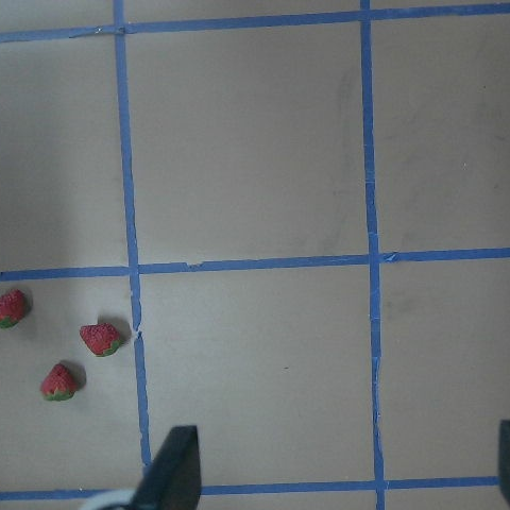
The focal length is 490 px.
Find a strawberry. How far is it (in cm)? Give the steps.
Position in the image: (7, 308)
Opposite edges: (1, 296), (14, 323)
Apparent size = sqrt((14 - 1)^2 + (323 - 296)^2) = 30 px
Actual size: about 3.0 cm
Distance from the camera = focal length * actual size / apparent size = 490 * 3.0 / 30 = 49.0 cm
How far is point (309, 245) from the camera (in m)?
0.496
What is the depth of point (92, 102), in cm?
48.7
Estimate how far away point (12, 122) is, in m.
0.490
